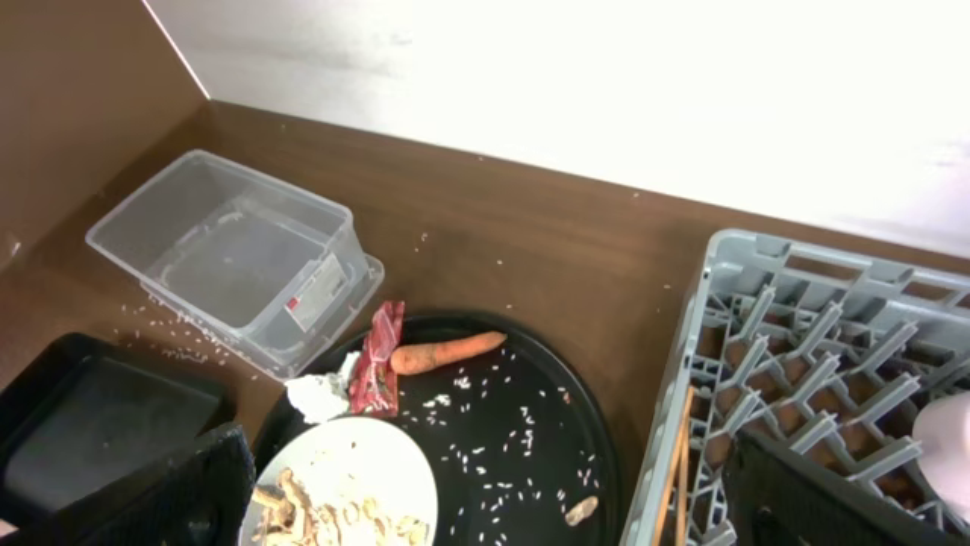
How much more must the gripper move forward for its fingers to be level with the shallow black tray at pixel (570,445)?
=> ~29.2 centimetres
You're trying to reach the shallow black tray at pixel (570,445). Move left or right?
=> right
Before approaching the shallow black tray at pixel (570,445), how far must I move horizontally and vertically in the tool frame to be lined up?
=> 8.5 centimetres to the right, 27.9 centimetres down
